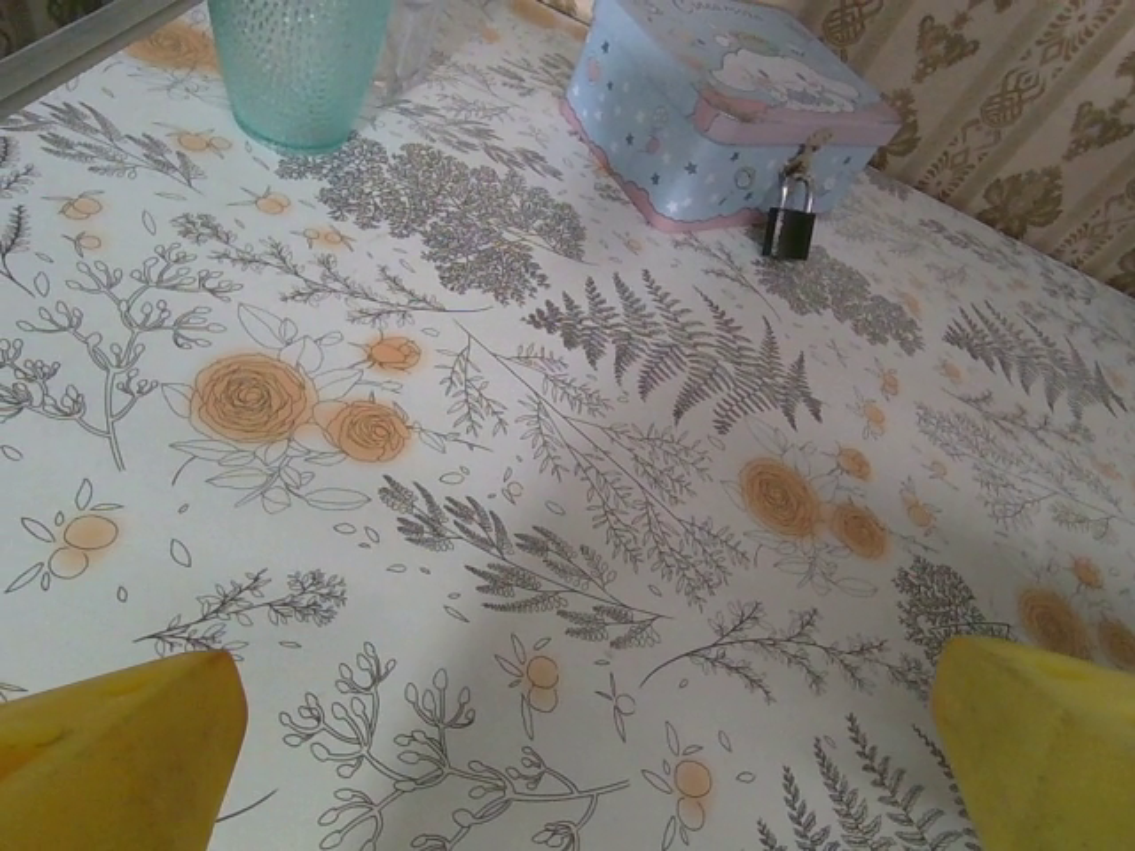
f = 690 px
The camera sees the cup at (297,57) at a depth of 0.280 metres.
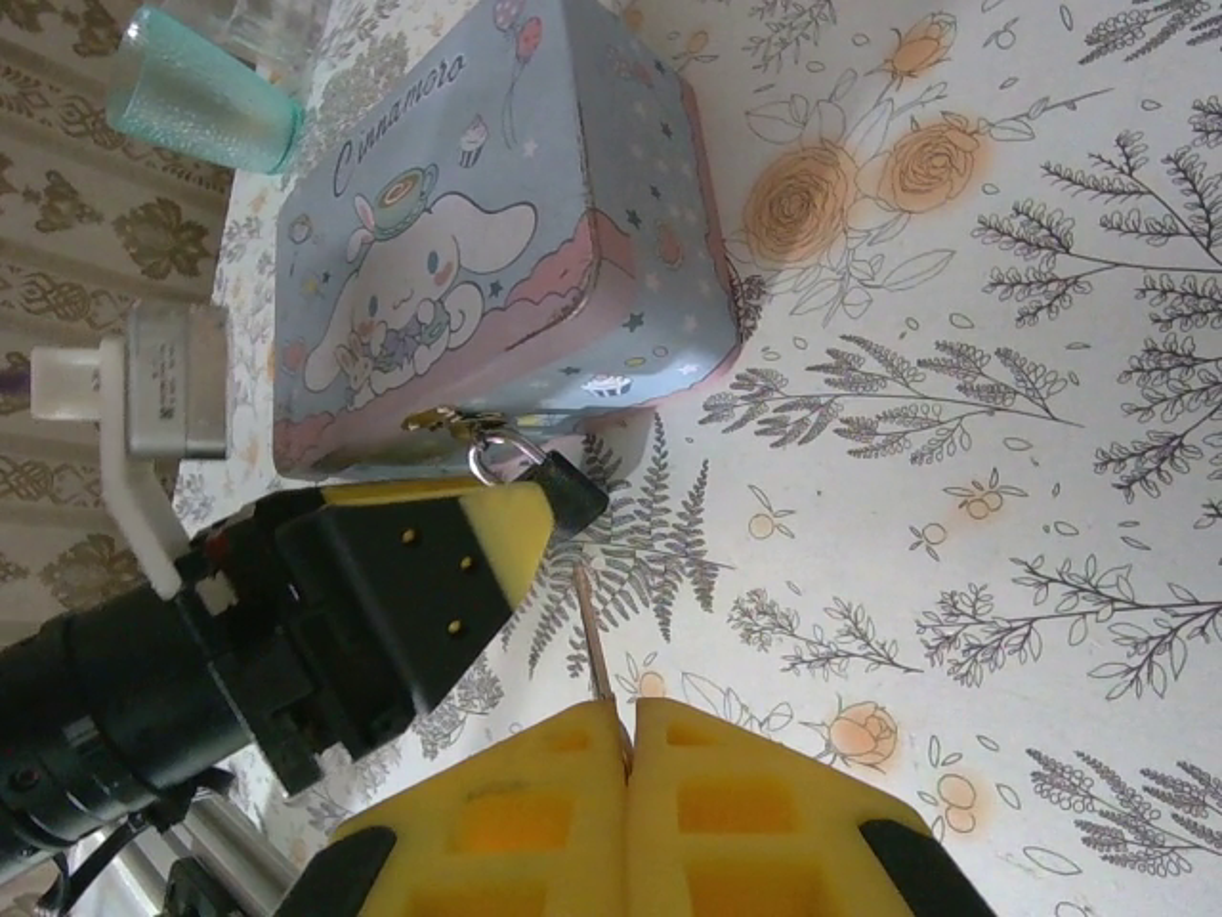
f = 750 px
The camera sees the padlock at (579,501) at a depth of 0.258 metres.
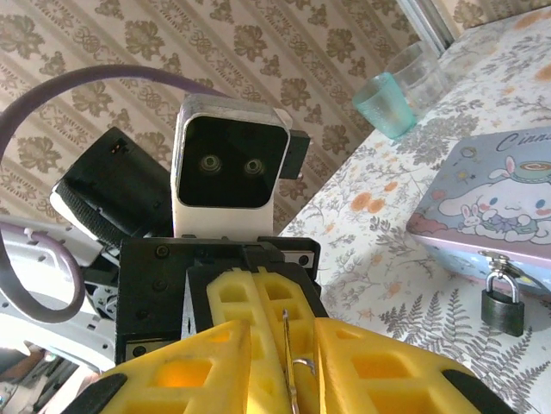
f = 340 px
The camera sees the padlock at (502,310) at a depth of 0.266 metres.
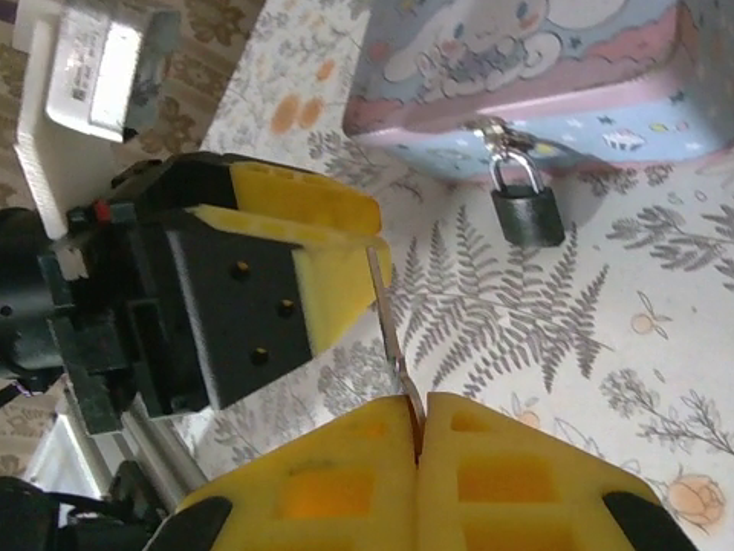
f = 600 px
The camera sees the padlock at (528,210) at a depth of 0.273 metres.
